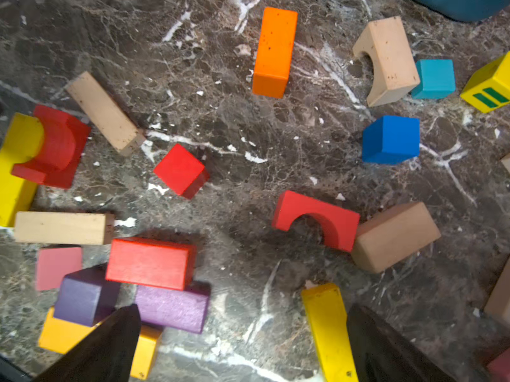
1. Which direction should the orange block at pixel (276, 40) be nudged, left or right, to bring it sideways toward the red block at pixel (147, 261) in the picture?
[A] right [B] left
[B]
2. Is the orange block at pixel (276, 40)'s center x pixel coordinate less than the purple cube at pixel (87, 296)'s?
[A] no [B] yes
[A]
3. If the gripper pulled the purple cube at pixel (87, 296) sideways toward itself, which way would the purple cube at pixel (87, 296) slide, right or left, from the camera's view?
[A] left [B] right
[B]
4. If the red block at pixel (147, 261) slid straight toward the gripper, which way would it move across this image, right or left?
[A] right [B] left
[A]
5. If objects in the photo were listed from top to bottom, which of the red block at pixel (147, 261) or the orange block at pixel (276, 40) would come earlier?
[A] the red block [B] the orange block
[B]
